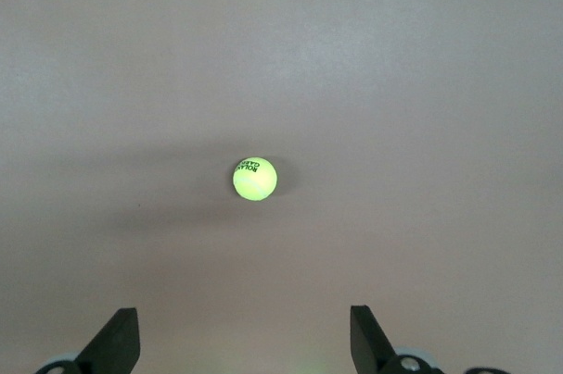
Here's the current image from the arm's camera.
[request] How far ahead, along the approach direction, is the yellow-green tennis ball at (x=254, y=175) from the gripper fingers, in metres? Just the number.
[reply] 0.38
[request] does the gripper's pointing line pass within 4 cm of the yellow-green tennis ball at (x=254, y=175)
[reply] Yep.
